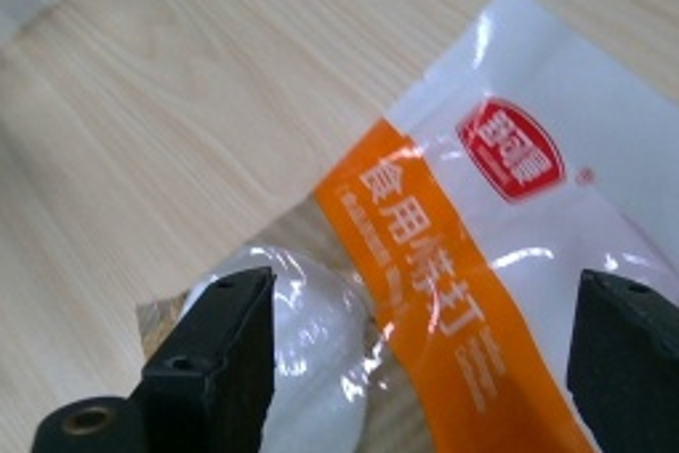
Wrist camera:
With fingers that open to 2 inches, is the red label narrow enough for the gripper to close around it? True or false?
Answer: True.
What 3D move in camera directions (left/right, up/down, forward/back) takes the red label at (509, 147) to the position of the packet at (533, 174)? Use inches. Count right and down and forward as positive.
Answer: (+0.2, +0.4, -0.4)
